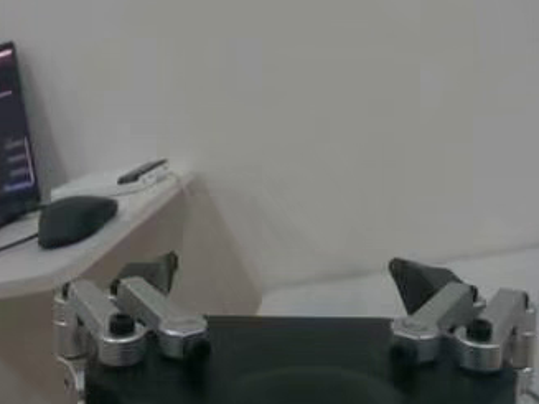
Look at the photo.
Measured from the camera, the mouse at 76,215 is 57.8 centimetres away.
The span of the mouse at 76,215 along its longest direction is 8.7 centimetres.
